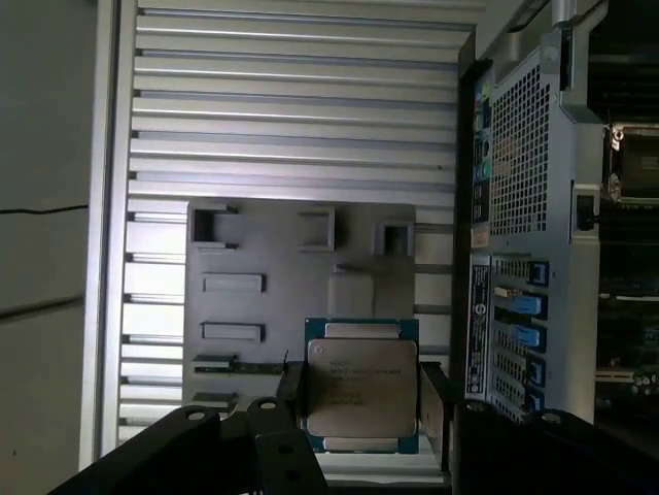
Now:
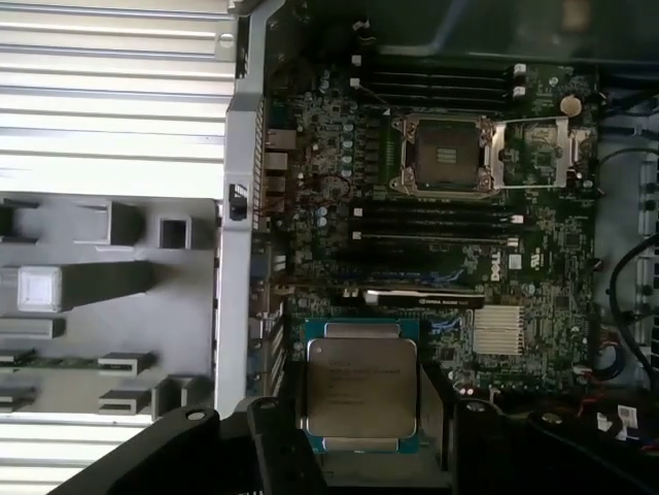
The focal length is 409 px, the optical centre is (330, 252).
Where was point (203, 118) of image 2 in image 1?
[402, 123]
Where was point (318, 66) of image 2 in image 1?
hidden
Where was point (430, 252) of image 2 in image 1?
[634, 257]
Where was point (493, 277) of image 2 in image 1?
out of view
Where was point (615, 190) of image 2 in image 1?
out of view
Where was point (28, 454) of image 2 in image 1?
hidden
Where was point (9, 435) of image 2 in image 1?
hidden
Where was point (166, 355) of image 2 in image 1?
hidden
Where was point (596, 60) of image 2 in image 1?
out of view
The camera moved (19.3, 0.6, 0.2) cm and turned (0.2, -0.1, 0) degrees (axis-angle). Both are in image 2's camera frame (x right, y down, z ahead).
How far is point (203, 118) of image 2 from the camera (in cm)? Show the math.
In image 1: (402, 123)
Lens distortion: small
Without the rotation = (402, 123) rotated by (-0.2, 0.1, 0) degrees = (403, 125)
Parallax in x = 403 − 203 = 200 px
Pixels from centre = 403 − 330 = 73 px
Depth = (focal length × move right − pixels from centre × move ahead) ÷ parallax = (409 × 19.3 − 73 × 0.2) ÷ 200 = (7893.7 − 14.6) ÷ 200 = 7879.1 ÷ 200 = 39.4 cm
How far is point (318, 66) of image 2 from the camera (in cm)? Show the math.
In image 1: hidden, so can't triangulate
Depth by eye ≈ 37.4 cm
